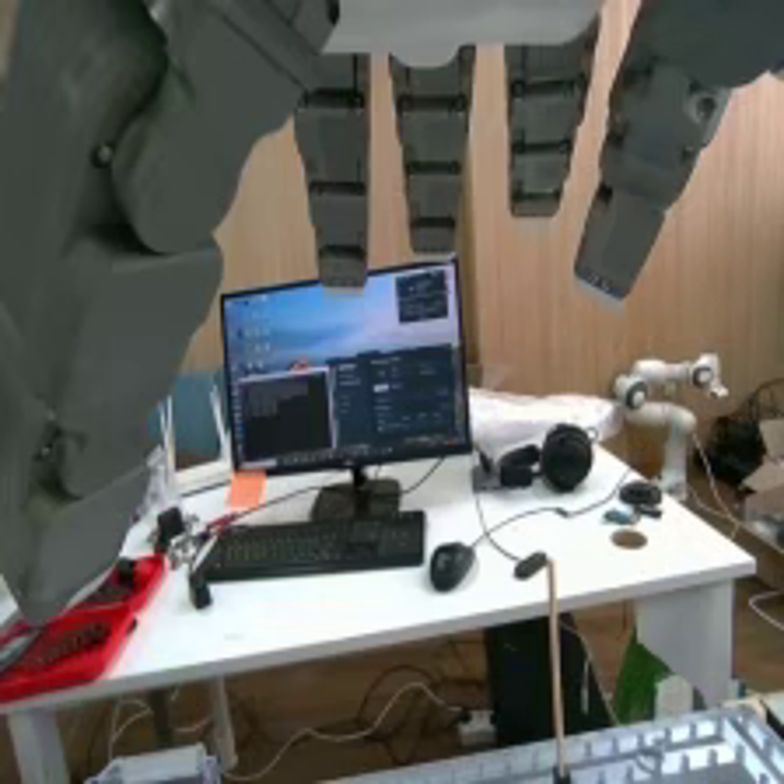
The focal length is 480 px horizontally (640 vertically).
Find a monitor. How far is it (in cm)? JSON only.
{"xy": [316, 376], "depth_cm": 108.8}
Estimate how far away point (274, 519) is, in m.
1.107
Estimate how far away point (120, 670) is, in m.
0.723
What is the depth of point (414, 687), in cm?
175.0
